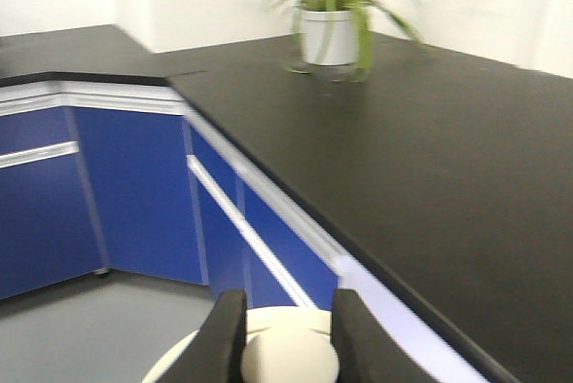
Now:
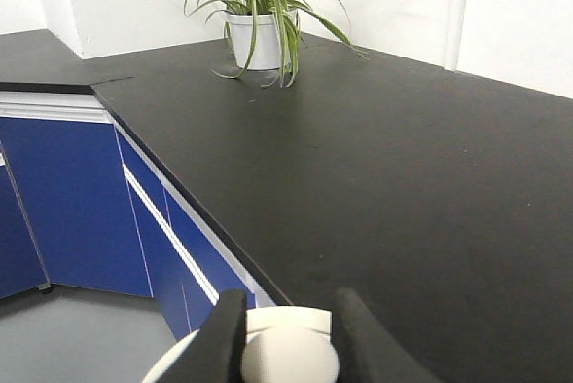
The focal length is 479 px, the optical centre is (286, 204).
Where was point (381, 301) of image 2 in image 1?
[490, 285]
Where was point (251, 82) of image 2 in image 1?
[322, 77]
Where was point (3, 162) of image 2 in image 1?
[77, 149]
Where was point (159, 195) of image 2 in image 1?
[231, 185]
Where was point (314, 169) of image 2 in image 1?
[400, 159]
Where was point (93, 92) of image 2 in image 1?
[168, 84]
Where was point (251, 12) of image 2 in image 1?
[325, 8]
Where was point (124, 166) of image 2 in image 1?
[192, 157]
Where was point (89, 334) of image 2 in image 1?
[148, 318]
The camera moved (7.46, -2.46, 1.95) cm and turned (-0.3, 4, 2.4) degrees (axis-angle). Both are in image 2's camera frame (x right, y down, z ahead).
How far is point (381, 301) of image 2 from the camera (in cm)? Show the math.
Same point in image 1: (490, 285)
Lens distortion: small
Without the rotation = (490, 285) rotated by (0.3, -4, -2.4) degrees = (454, 273)
Parallax in x = 454 - 381 = 73 px
Pixels from centre = 454 - 286 = 168 px
Depth = (focal length * move right - pixels from centre * move ahead) / parallax = (479 * 7.46 - 168 * 1.95) / 73 = (3573.34 - 327.6) / 73 = 3245.74 / 73 = 44.5 cm
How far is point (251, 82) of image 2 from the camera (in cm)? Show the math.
Same point in image 1: (322, 77)
Lens distortion: small
Without the rotation = (322, 77) rotated by (0.3, -4, -2.4) degrees = (283, 74)
Parallax in x = 283 - 251 = 32 px
Pixels from centre = 283 - 286 = -3 px
Depth = (focal length * move right - pixels from centre * move ahead) / parallax = (479 * 7.46 - (-3) * 1.95) / 32 = (3573.34 - (-5.85)) / 32 = 3579.19 / 32 = 111.8 cm
